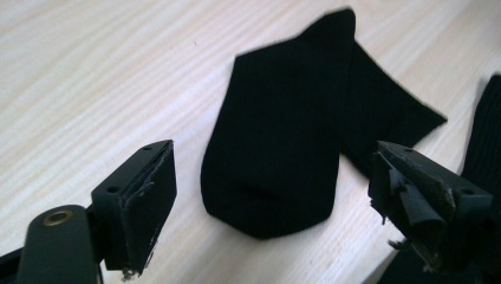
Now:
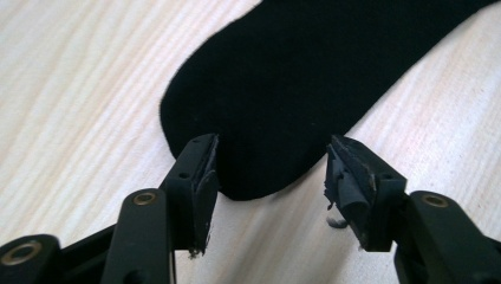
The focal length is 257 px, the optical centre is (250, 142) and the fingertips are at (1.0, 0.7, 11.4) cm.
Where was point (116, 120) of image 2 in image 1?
[85, 124]
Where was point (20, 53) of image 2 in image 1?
[23, 52]
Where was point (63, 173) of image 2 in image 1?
[27, 155]
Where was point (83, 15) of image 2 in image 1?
[85, 37]
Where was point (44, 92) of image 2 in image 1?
[32, 87]
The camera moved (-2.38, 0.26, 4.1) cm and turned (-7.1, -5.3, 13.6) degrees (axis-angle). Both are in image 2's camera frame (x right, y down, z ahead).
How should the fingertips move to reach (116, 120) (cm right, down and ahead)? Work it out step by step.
Same point in image 1: (85, 124)
Lens distortion: small
With the camera's turn undone = (85, 124) rotated by (7.1, 5.3, -13.6) degrees = (112, 129)
Shift in y = 129 - 120 = 9 px, too small to triangulate
Depth by eye ≈ 13.4 cm
Right of the camera = (x - centre x) * depth / focal length = (116 - 250) * 13.4 / 257 = -7.0 cm
Down from the camera = (y - centre y) * depth / focal length = (120 - 142) * 13.4 / 257 = -1.1 cm
Offset = (right, down, depth) - fingertips = (-7.0, -1.1, 13.4) - (1.0, 0.7, 11.4) = (-8.0, -1.8, 2.0) cm
If I closed now, would that point be between the fingertips? no
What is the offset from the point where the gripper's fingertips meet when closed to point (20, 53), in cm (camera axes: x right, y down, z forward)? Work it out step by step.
Same point in image 1: (23, 52)
Lens distortion: small
With the camera's turn undone = (23, 52) rotated by (7.1, 5.3, -13.6) degrees = (37, 76)
Shift in y = 76 - 53 = 23 px
Pixels from centre = 76 - 142 = -66 px
Depth = (focal length * move down - pixels from centre * move ahead) / shift = (257 * 0.26 - (-66) * 4.1) / 23 = (66.82 - (-270.6)) / 23 = 337.42 / 23 = 14.7 cm
Right of the camera = (x - centre x) * depth / focal length = (20 - 250) * 14.7 / 257 = -13.2 cm
Down from the camera = (y - centre y) * depth / focal length = (53 - 142) * 14.7 / 257 = -5.1 cm
Offset = (right, down, depth) - fingertips = (-13.2, -5.1, 14.7) - (1.0, 0.7, 11.4) = (-14.2, -5.8, 3.3) cm
If I closed now, would that point be between the fingertips? no
